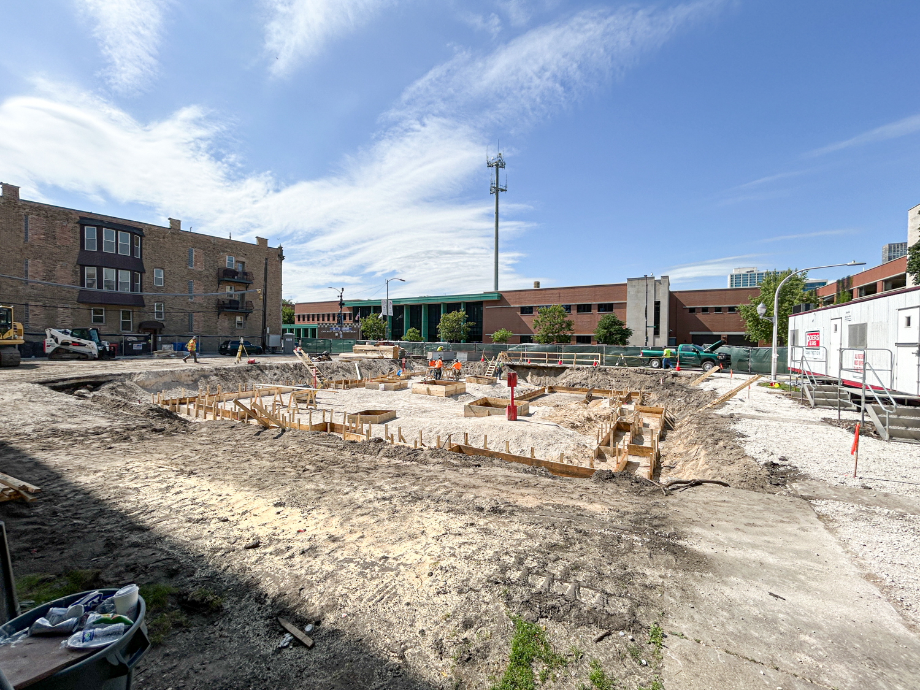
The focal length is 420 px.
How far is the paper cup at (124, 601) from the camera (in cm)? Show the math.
Edges: (126, 585), (126, 614)
Physical size ≈ 14.3 cm
Size in pixels = 614 − 585 = 29 px
Depth = focal length × physical size / size in pixels = 420 × 14.3 / 29 = 207.1 cm
